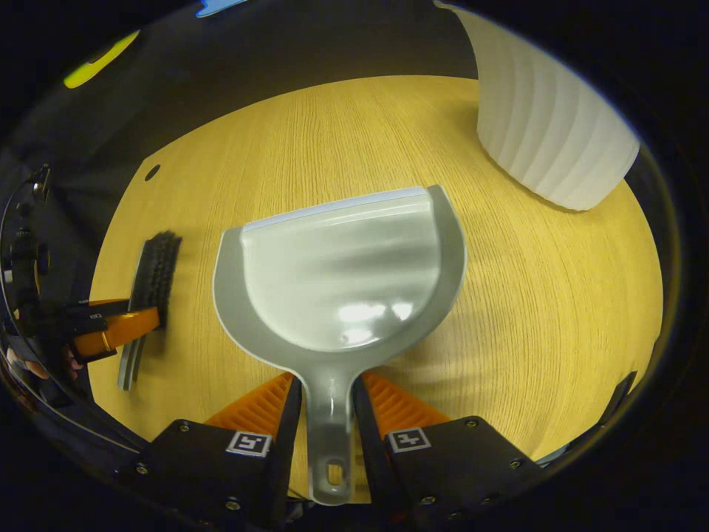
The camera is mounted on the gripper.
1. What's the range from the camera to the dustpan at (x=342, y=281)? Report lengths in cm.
16.4 centimeters
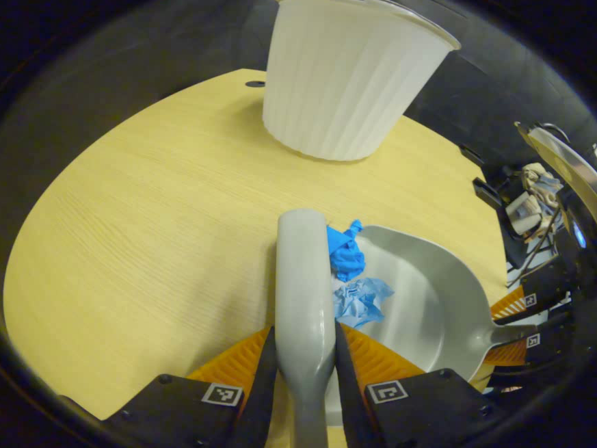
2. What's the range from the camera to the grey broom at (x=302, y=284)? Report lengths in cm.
12.3 centimeters
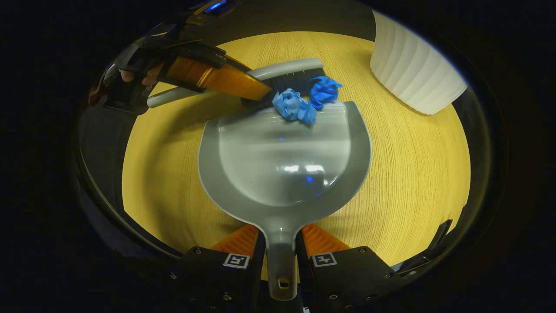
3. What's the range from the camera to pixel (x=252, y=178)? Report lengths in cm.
17.2 centimeters
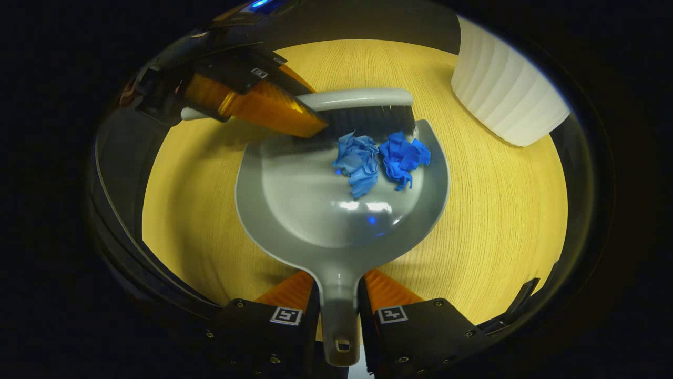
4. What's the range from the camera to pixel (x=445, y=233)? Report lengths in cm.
15.5 centimeters
